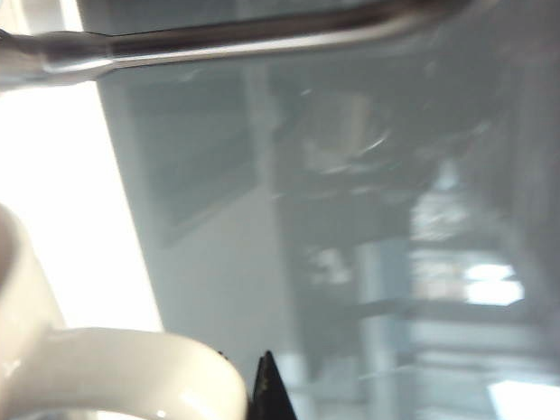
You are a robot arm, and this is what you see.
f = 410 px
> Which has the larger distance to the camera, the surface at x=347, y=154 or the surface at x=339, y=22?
surface at x=347, y=154
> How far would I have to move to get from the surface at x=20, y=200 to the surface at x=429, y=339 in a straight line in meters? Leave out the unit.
0.408
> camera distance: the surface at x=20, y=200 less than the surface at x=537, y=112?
no
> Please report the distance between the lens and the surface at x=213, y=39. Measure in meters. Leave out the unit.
0.275
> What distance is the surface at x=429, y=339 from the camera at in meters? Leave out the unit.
0.393
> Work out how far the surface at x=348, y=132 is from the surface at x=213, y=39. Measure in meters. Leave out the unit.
0.133
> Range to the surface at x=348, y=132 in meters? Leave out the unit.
0.346
